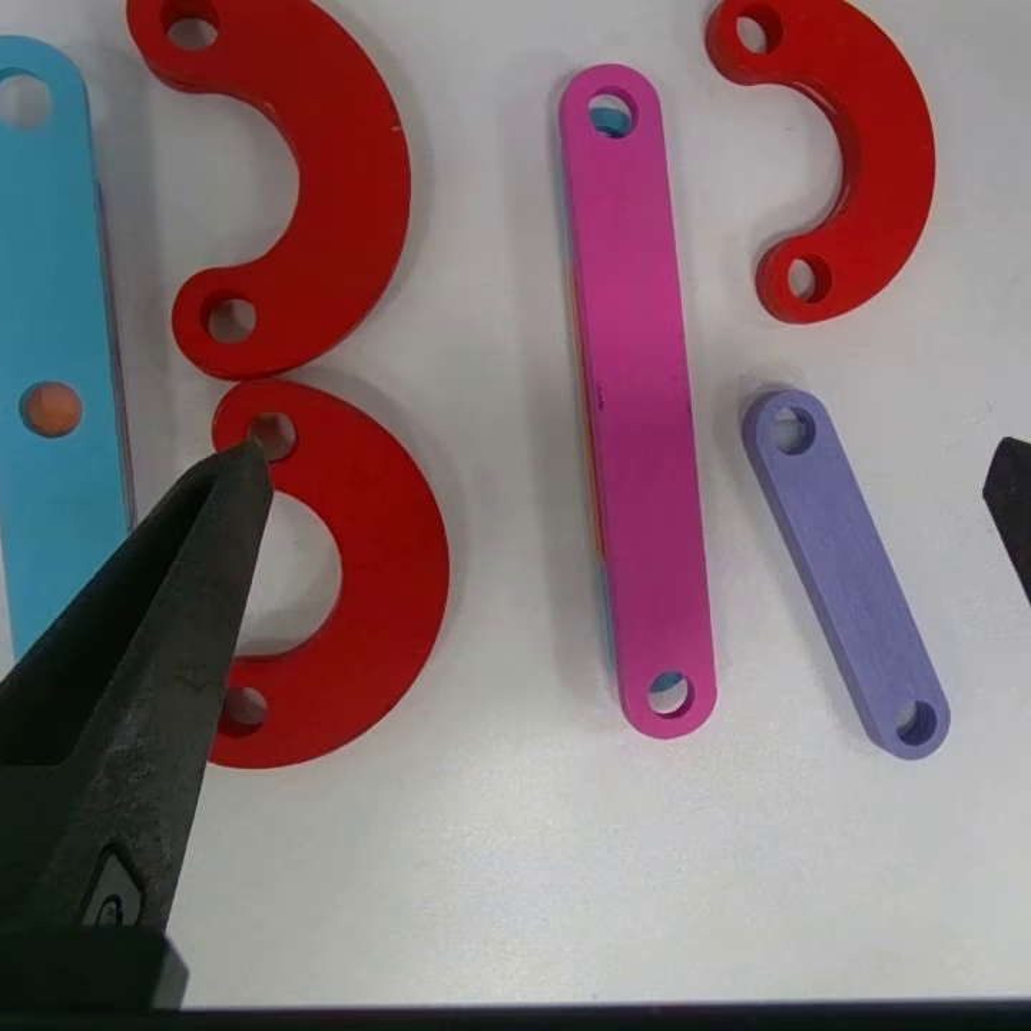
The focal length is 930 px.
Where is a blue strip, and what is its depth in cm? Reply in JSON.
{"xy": [36, 342], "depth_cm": 15.3}
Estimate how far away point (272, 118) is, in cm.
16.5
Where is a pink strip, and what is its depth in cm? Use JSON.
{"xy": [639, 403], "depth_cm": 18.3}
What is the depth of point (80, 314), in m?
0.155
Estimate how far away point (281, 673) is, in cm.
17.0
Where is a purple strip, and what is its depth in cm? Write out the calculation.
Position in the image: (846, 573)
Edges: (770, 393), (925, 757)
Size in pixels = sqrt((925 - 770)^2 + (757 - 393)^2) = 396 px
True size ≈ 8.8 cm
Depth = focal length * true size / size in pixels = 930 * 8.8 / 396 = 20.7 cm
